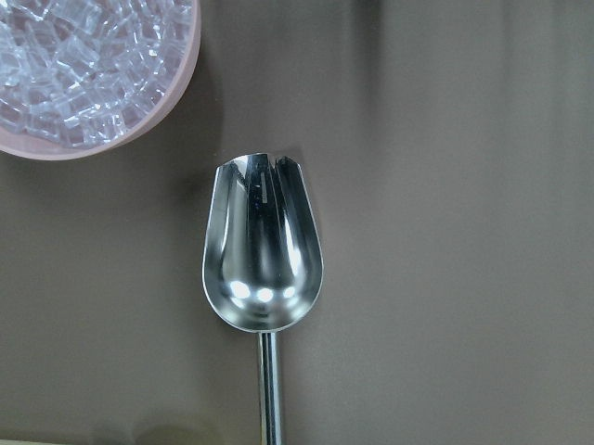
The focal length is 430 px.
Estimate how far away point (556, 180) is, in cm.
36.5
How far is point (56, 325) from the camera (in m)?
0.395
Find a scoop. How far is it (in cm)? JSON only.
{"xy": [263, 249], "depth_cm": 35.0}
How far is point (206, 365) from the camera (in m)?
0.393
